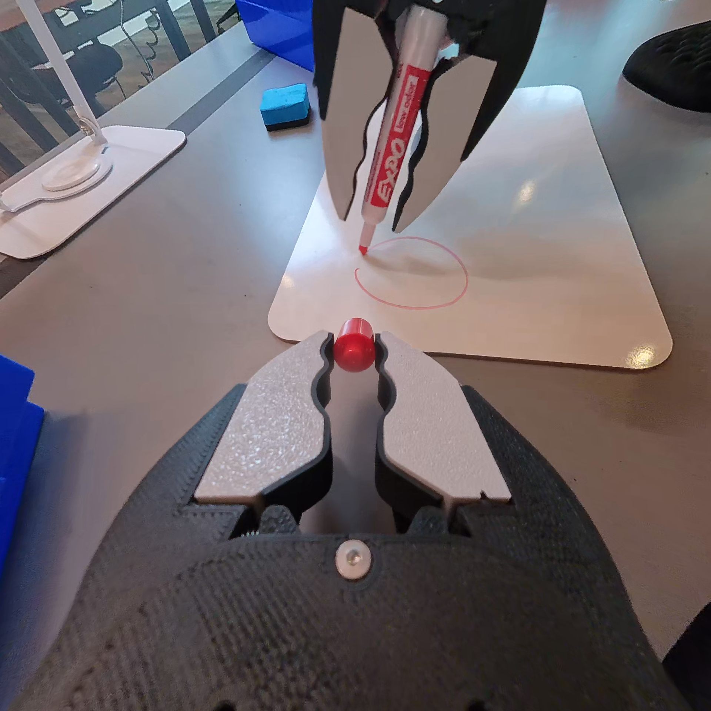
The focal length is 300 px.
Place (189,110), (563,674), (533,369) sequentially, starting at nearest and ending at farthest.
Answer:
(563,674), (533,369), (189,110)

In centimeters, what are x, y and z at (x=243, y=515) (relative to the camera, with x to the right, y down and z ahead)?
(-2.3, 3.3, 6.1)

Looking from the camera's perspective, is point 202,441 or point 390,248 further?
point 390,248

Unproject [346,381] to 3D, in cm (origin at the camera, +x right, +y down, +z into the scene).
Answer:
(-0.5, 1.5, 17.3)

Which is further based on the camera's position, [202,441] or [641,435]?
[641,435]

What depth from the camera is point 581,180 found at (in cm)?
22.8

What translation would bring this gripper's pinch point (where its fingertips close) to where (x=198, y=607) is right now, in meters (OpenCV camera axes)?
(-0.023, 0.046, -0.100)

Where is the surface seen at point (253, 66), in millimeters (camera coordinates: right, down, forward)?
(-155, -440, 454)

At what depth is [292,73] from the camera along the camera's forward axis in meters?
0.42

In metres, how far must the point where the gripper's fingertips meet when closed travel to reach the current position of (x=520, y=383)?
0.09

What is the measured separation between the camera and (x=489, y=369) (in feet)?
0.54

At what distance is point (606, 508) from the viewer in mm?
127

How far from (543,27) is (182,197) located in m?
0.49

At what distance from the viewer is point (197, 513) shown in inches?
2.37

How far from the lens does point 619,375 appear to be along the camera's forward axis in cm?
15.4

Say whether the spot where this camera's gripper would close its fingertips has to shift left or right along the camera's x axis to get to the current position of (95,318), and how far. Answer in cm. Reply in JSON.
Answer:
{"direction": "left", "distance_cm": 19.7}

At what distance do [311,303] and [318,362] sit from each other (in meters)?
0.11

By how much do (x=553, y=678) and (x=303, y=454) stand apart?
5.4 cm

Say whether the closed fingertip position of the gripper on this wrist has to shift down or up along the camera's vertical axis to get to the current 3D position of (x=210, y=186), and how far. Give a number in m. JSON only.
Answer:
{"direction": "up", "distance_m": 0.161}

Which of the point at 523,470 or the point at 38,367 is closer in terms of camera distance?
the point at 523,470

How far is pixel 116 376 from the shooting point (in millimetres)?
197

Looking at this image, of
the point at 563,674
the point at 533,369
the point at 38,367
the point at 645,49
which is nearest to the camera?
the point at 563,674

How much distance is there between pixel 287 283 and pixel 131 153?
315mm

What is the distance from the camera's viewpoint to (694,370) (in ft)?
0.49

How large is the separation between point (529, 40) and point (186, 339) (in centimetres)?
24.2

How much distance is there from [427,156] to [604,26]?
43.0cm

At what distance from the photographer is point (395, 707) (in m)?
0.04
